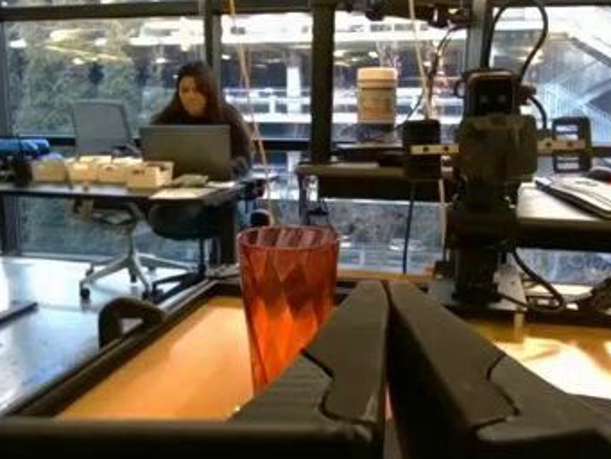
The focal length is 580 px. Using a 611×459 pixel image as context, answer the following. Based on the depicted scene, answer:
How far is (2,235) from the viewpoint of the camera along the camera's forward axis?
3.780 m

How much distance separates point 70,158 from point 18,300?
4.063 feet

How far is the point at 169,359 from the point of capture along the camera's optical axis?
0.624 metres

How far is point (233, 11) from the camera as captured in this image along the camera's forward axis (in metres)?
3.135

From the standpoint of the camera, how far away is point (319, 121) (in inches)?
45.77

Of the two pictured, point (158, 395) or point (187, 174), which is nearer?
point (158, 395)

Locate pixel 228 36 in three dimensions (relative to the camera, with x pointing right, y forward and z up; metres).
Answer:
(-0.428, 3.213, 1.076)

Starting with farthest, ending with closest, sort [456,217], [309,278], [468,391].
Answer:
[456,217] → [309,278] → [468,391]

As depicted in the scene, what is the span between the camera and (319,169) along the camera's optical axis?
3.710ft

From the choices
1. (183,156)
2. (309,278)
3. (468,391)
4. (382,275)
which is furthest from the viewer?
(183,156)

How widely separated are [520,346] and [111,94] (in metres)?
3.262

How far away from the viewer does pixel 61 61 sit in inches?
136.88

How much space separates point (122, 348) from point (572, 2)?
2930 mm

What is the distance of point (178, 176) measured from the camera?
2.343 m

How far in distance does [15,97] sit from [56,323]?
1.563m

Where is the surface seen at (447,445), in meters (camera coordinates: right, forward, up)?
(0.016, 0.065, -0.024)

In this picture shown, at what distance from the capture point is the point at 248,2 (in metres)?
3.142

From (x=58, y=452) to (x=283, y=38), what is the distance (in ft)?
10.806

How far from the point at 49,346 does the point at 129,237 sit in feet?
2.655

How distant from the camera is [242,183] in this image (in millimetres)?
2244

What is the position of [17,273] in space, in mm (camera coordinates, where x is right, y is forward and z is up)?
(-1755, 3595, -265)

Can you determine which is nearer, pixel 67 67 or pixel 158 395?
pixel 158 395

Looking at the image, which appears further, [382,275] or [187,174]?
[187,174]
